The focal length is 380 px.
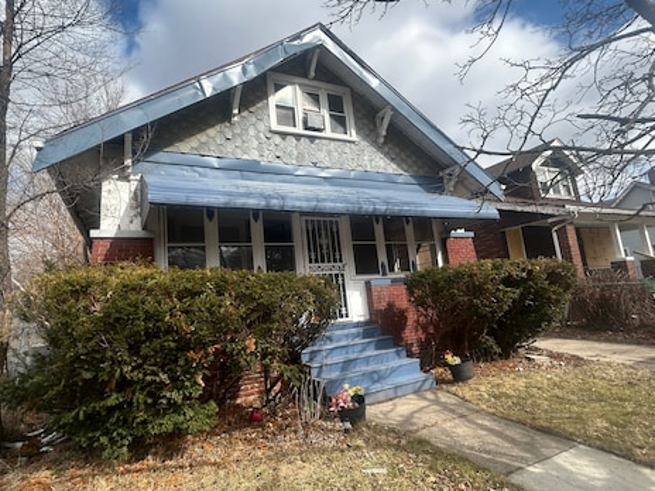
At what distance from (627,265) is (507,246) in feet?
14.8

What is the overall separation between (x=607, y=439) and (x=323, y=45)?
8.18 m

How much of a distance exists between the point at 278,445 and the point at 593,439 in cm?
345

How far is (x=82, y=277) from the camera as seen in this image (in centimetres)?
360

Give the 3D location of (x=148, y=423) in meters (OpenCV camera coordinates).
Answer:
(-1.82, 1.81, 3.65)

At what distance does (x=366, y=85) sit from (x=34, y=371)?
27.2 feet

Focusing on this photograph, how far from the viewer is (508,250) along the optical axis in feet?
51.1

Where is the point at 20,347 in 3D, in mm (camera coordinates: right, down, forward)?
(-4371, 1451, 4929)

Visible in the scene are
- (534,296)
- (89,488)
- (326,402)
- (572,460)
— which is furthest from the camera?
(534,296)

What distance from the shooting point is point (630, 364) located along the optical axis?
767 centimetres

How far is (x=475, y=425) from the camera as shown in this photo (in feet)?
16.2

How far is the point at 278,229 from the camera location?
7654mm

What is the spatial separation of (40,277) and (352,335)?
5024mm

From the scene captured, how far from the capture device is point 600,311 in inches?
439

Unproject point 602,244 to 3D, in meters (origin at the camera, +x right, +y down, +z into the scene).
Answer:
(11.83, -0.04, 17.74)

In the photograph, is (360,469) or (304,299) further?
(304,299)

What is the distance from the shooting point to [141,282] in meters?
3.71

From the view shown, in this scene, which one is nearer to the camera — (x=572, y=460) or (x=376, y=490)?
(x=376, y=490)

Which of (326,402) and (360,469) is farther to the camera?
(326,402)

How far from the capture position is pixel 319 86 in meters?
8.96

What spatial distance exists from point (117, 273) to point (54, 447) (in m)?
2.34

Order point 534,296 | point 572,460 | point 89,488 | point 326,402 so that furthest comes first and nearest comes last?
1. point 534,296
2. point 326,402
3. point 572,460
4. point 89,488

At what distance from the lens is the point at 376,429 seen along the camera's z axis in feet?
15.6
